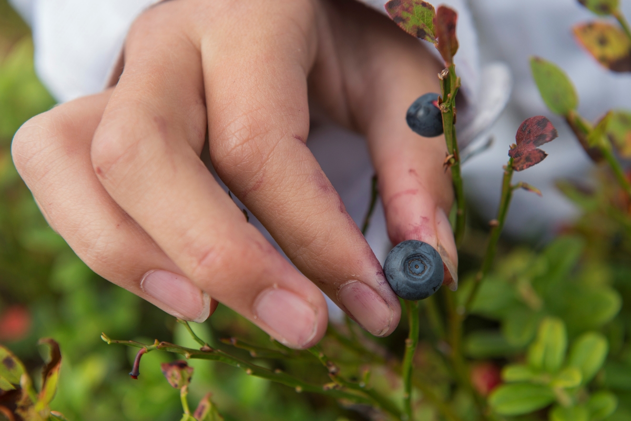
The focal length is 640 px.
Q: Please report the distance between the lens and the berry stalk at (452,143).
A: 12 cm.
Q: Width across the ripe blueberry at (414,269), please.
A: 1 cm.
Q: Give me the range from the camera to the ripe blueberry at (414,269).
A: 13 cm.
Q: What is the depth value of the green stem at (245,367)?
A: 12 cm.
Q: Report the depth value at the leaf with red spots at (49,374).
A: 11 cm.
